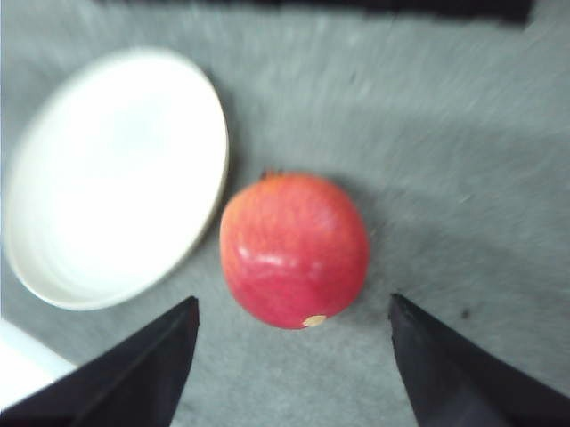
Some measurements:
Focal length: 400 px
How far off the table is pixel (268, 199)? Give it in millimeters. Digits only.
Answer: 70
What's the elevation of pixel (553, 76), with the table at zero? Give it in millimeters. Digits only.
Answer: 0
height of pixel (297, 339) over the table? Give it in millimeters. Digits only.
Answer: 0
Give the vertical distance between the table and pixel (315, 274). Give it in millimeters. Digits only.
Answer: 63
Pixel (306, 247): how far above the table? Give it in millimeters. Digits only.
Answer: 69
